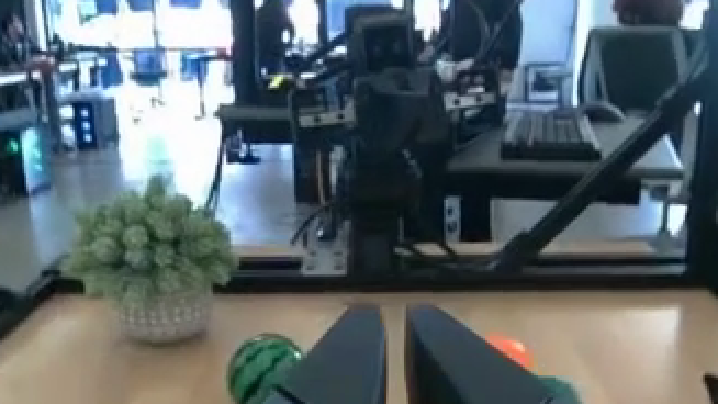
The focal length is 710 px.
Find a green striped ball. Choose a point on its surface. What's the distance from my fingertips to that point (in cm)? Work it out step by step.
Where the fingertips would meet: pixel (398, 340), depth ≈ 11.0 cm
Green striped ball: pixel (266, 358), depth ≈ 51.1 cm
Ahead = object depth - fingertip depth = 51.1 - 11.0 = 40.1 cm
Right of the fingertips ≈ -5.7 cm
Down from the fingertips ≈ 8.4 cm
Total distance = √(ahead² + right² + down²) = √(40.1² + (-5.7)² + 8.4²) = 41.4 cm
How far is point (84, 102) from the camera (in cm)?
494.9
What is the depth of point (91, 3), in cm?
487.6
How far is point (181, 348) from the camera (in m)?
0.65
